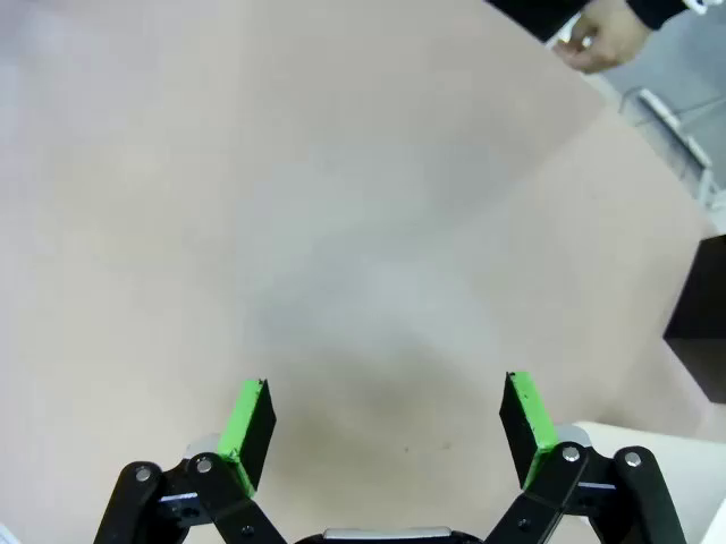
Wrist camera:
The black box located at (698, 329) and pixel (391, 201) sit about 26 cm from each other.
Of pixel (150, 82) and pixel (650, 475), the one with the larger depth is pixel (150, 82).
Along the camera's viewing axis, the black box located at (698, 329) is 24 cm out.
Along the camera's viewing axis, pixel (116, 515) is 7 cm out.
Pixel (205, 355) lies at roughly 24 cm from the camera.
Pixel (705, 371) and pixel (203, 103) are 45 cm apart.
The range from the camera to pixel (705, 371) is 26 cm.
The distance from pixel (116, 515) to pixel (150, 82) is 28 cm.
